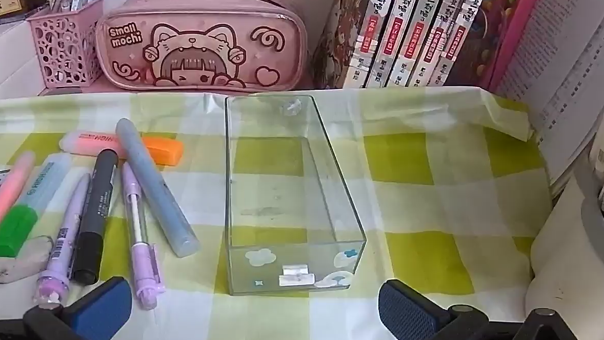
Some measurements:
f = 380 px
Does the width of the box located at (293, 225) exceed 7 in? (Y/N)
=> N.
